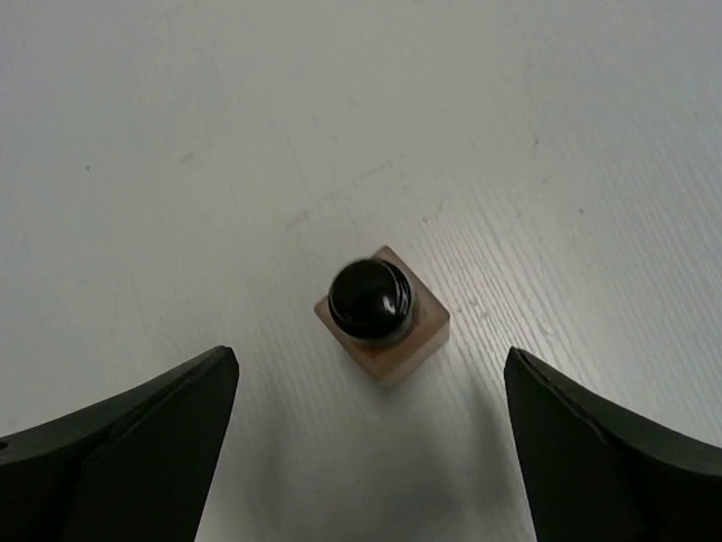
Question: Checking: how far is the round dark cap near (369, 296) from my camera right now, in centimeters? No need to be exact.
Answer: 12 centimeters

